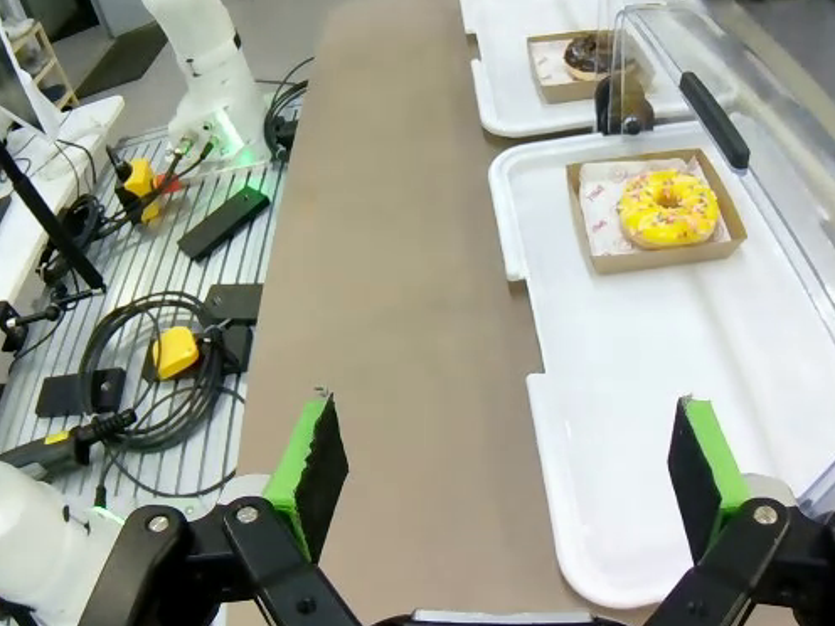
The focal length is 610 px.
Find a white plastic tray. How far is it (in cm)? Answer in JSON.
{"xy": [505, 10], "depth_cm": 92.8}
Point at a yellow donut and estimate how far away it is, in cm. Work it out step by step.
Location: (667, 207)
Opposite edges: (618, 210), (717, 210)
Size in the image = 717 - 618 = 99 px
True size: about 9.2 cm
Depth = focal length * true size / size in the image = 610 * 9.2 / 99 = 56.7 cm
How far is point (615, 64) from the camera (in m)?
0.584
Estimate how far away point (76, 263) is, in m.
0.661
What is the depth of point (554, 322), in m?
0.498
